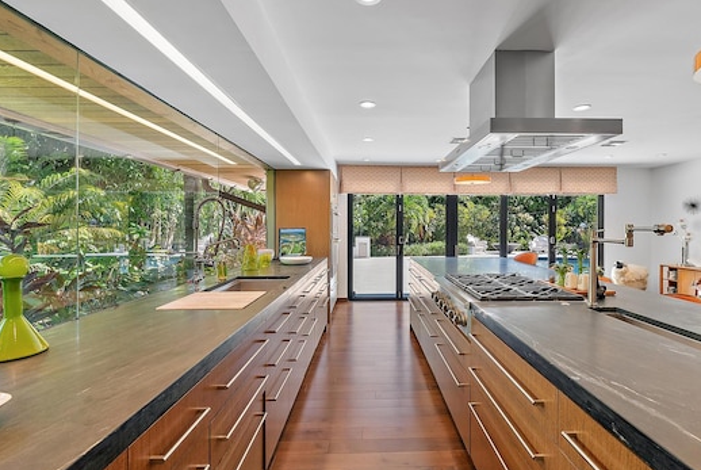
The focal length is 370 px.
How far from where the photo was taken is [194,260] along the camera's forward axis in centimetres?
272

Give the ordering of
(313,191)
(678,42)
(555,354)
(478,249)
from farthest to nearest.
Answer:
(478,249) > (313,191) > (678,42) > (555,354)

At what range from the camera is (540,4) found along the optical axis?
1719 mm

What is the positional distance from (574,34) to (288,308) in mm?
2368

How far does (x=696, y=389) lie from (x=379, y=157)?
17.5 ft

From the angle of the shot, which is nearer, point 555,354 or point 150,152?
point 555,354

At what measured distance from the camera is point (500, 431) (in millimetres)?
1473

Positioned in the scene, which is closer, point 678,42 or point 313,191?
point 678,42

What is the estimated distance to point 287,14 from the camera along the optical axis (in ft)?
6.22

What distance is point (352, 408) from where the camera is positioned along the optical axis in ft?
8.69

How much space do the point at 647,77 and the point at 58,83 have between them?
3609 mm

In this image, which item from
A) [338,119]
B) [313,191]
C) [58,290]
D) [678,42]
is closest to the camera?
[58,290]

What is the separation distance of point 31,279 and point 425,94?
108 inches

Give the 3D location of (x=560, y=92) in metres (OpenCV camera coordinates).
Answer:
(1.73, -1.16, 2.90)

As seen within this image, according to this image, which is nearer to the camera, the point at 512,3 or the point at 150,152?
the point at 512,3

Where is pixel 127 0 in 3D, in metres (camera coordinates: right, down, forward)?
(-0.77, -0.82, 1.35)

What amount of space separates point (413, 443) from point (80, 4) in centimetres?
259

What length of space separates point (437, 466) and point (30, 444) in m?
1.86

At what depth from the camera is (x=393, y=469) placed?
1.97 metres

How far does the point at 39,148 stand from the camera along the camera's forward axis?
4.99 feet

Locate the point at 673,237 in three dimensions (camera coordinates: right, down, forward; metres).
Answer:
(5.72, 0.05, 6.14)

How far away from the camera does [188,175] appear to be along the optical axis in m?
2.73

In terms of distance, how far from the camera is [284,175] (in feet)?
16.7
